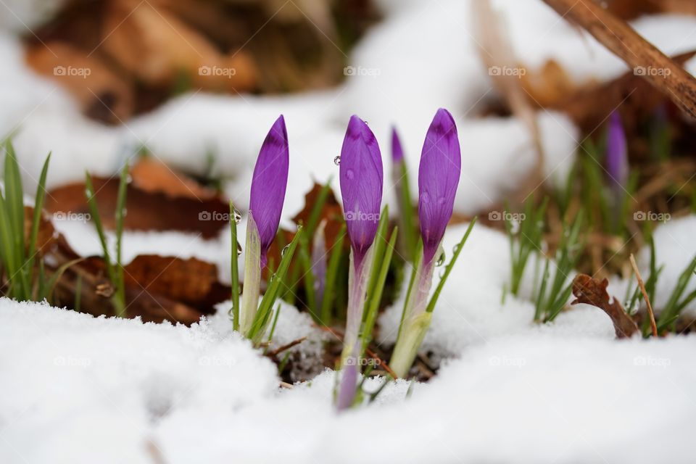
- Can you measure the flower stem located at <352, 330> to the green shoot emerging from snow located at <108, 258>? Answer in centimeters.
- Around 7.9cm.
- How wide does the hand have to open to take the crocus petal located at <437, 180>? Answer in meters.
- Somewhere near 0.009m.
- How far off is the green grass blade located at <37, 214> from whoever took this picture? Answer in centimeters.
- Maybe 25.8cm.
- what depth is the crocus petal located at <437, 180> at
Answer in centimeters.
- The camera is 22.4cm from the crocus petal located at <437, 180>.
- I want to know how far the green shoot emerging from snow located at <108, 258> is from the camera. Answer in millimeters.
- 267mm from the camera.
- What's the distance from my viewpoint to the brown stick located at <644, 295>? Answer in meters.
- Roughly 0.246m.
